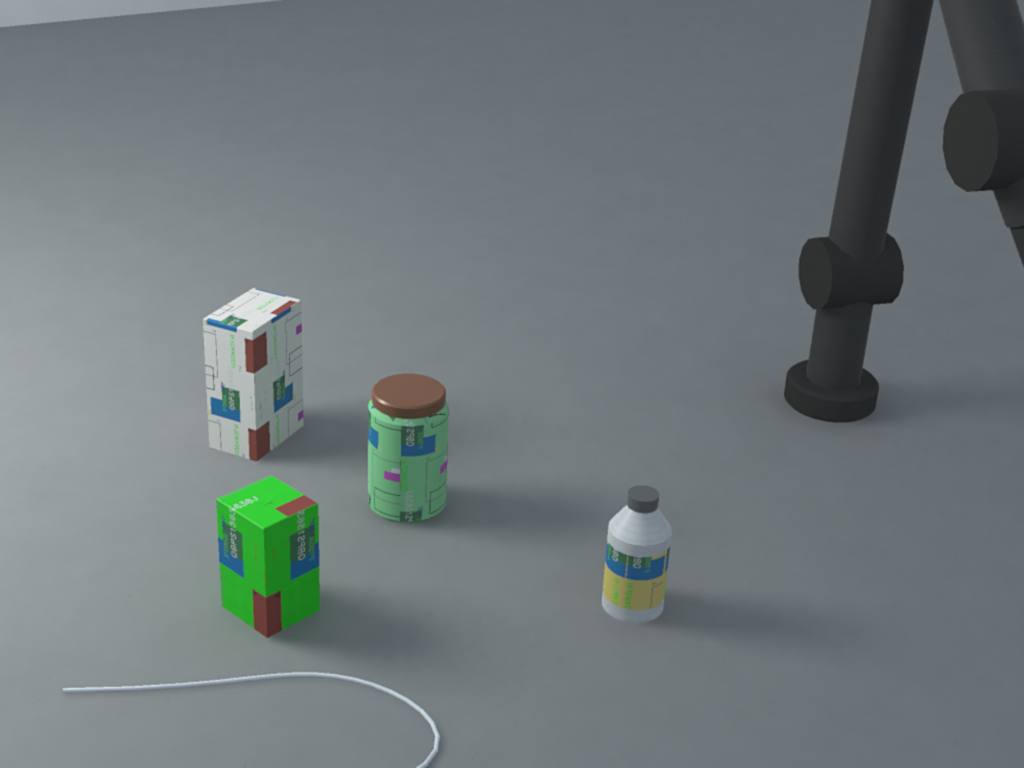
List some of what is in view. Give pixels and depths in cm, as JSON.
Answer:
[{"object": "bottle", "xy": [637, 558], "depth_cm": 144.9}]

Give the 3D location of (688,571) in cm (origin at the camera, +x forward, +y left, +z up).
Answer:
(156.7, -18.2, -19.3)

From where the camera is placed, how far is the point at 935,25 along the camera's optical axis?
3697mm

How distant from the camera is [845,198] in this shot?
1.765 meters

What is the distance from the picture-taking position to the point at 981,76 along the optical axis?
135.5 cm

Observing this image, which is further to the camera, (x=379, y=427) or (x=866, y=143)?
(x=866, y=143)

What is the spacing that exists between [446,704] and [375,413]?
345 mm

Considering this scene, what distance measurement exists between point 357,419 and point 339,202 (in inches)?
28.52

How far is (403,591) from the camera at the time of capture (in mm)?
1512

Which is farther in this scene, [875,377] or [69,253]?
[69,253]

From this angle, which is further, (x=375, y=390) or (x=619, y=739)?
(x=375, y=390)

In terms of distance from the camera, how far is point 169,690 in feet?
4.468

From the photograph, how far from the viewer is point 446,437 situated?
160.4cm

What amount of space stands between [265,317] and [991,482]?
850 mm

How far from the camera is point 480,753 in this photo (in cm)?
130.7

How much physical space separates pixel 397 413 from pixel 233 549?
9.16 inches

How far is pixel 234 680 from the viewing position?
54.07 inches

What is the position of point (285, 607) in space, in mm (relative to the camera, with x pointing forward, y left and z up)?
(1438, 214, -211)
